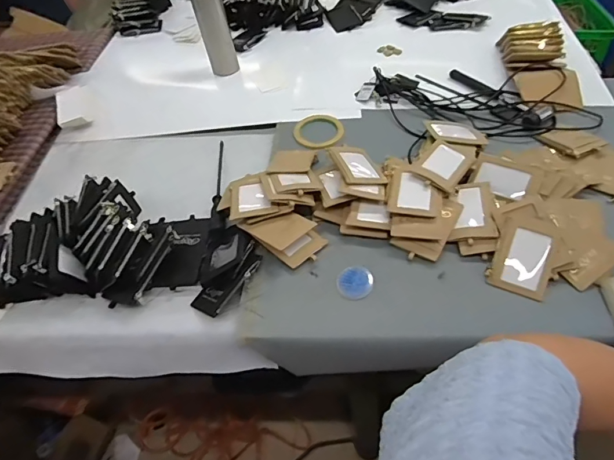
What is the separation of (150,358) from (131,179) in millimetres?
377

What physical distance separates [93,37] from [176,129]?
456 mm

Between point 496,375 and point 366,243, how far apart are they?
38.4 cm

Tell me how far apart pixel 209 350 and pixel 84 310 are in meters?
0.20

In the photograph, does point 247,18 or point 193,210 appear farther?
point 247,18

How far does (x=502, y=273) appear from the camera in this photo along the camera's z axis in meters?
0.56

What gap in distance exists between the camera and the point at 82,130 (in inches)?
37.36

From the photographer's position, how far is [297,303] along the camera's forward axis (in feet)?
1.92

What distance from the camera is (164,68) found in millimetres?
1037

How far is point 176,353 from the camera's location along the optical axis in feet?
2.00

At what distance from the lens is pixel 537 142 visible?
72.3cm

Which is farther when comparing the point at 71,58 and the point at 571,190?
the point at 71,58

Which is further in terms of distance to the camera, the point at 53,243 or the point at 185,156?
the point at 185,156

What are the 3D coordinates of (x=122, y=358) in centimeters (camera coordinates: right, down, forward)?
(-26.1, 18.4, 62.2)

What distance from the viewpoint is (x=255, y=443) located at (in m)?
1.13

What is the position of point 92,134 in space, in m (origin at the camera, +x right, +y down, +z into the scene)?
(-0.458, -0.206, 0.942)

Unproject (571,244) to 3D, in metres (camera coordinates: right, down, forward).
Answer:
(0.370, 0.020, 0.554)

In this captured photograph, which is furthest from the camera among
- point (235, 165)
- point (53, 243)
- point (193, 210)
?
point (235, 165)

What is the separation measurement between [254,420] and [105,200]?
72.1 cm

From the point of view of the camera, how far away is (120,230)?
2.136 ft

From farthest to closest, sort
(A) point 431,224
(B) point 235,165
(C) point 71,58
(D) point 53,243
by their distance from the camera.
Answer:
(C) point 71,58
(B) point 235,165
(D) point 53,243
(A) point 431,224

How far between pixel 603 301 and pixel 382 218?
0.32 m

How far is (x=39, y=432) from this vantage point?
3.756 feet
